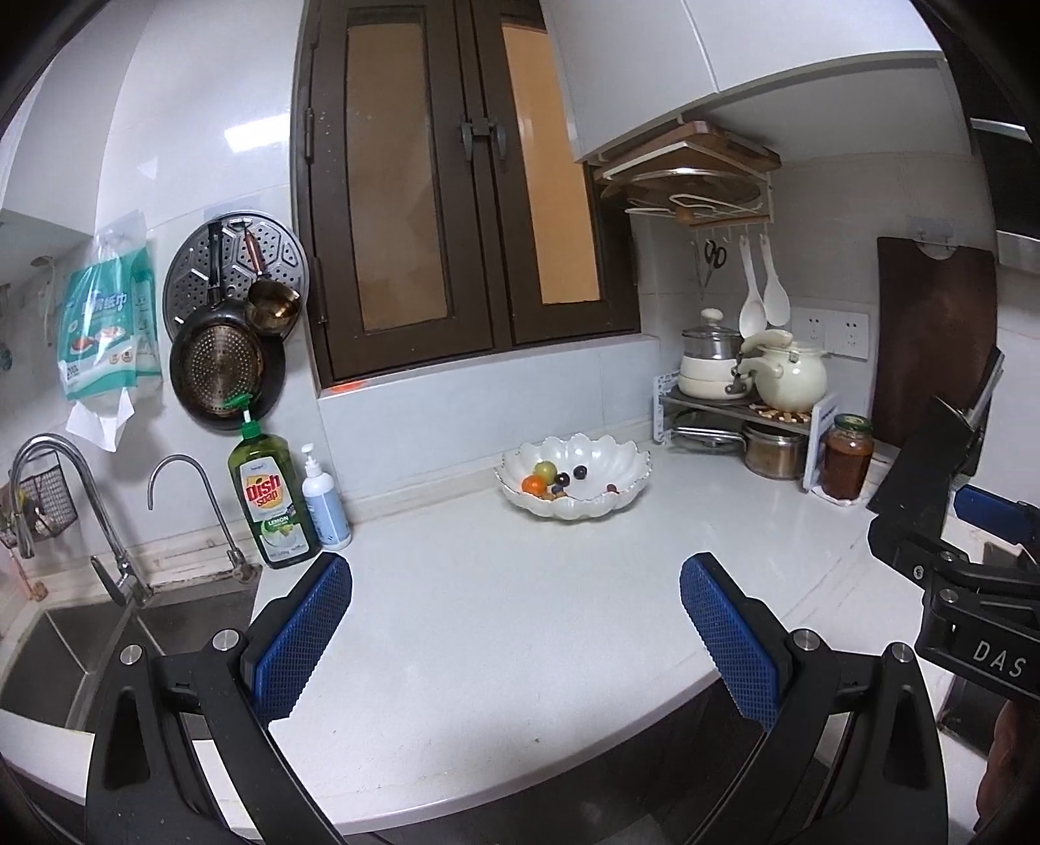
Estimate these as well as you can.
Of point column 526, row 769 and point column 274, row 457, point column 274, row 457 is higher.
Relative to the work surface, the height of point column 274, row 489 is fourteen centimetres.
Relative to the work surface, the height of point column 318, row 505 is nine centimetres.
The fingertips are twenty-eight centimetres off the work surface.
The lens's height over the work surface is thirty-six centimetres.
